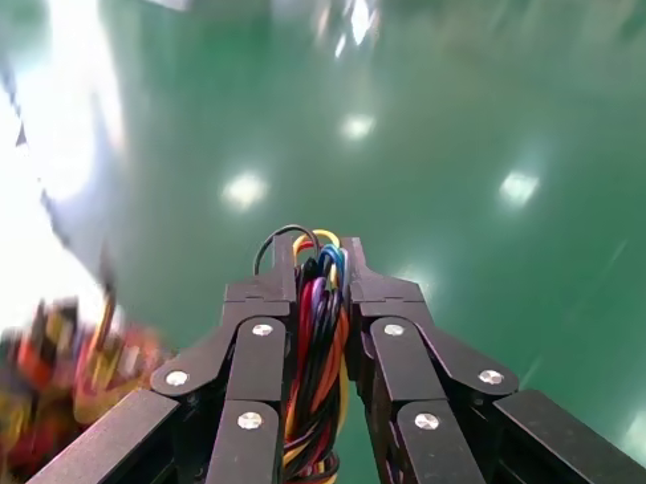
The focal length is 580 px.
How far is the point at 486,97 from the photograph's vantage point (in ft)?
8.466

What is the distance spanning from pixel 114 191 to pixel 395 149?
1.033m

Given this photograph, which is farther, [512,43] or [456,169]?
[512,43]

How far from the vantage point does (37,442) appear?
0.284 metres

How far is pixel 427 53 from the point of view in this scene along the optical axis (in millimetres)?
2894

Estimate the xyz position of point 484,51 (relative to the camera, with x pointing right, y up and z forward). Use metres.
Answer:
(0.804, 0.958, 2.970)

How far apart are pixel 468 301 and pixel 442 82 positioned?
1.367 m

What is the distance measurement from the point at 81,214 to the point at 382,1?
2387 mm

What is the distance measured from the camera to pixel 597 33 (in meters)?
3.239

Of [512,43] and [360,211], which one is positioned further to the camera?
[512,43]

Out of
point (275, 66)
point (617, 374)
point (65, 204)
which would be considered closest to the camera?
point (617, 374)

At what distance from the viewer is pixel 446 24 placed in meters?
3.218

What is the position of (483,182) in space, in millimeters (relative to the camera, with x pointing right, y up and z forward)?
(557, 209, 2077)

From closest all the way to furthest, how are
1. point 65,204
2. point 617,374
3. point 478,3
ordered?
point 617,374, point 65,204, point 478,3

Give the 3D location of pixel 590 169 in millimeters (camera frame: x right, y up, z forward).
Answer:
(975, 267, 2192)

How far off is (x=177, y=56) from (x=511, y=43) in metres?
1.707

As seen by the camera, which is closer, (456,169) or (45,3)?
(456,169)

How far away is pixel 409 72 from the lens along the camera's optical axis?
107.21 inches

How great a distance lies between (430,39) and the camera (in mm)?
3054

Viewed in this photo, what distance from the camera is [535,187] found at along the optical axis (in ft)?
6.792

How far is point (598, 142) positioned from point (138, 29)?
7.396 feet

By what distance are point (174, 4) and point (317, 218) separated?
209.9 cm

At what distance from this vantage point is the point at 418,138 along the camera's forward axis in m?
2.271
